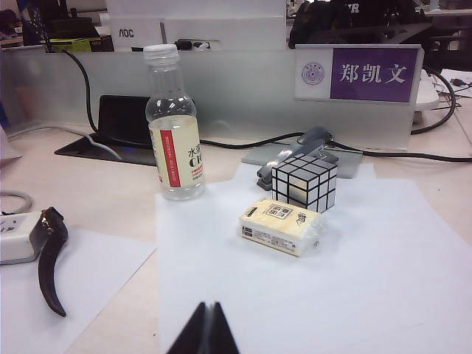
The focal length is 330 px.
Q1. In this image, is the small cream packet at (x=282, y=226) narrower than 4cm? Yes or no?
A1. no

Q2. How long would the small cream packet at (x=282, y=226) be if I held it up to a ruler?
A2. I'd put the small cream packet at (x=282, y=226) at 8.7cm.

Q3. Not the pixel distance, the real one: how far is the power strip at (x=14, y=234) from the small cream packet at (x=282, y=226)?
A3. My estimate is 29.1cm.

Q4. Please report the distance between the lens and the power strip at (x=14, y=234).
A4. Approximately 36.7cm.

